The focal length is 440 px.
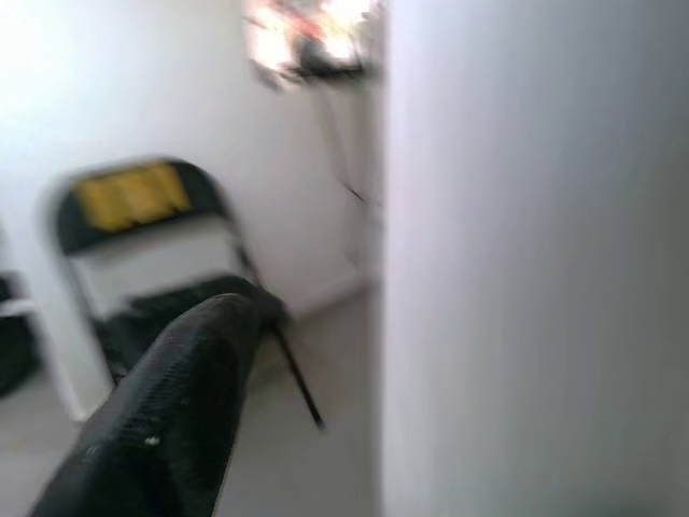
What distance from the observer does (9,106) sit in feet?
2.842

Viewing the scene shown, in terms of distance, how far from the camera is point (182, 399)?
0.222 feet

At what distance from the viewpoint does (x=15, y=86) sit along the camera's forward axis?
2.835 ft

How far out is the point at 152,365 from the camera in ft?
0.242

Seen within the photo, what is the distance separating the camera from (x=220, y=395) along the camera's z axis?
75mm

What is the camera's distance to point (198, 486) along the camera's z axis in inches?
2.65
